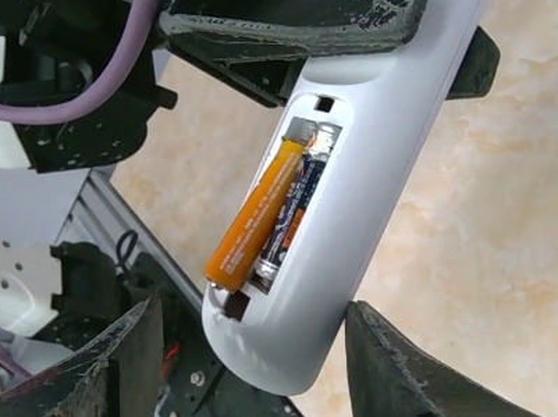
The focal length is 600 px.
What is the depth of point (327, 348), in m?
0.15
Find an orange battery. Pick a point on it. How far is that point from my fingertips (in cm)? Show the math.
Where the fingertips would meet: at (252, 312), depth ≈ 14.9 cm
Orange battery: at (230, 266), depth ≈ 15.3 cm
Ahead = object depth − fingertip depth = 15.3 − 14.9 = 0.4 cm
Right of the fingertips ≈ -0.6 cm
Down from the fingertips ≈ -1.1 cm
Straight-line distance = √(ahead² + right² + down²) = √(0.4² + (-0.6)² + (-1.1)²) = 1.3 cm
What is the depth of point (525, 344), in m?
0.36
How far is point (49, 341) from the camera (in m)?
0.51
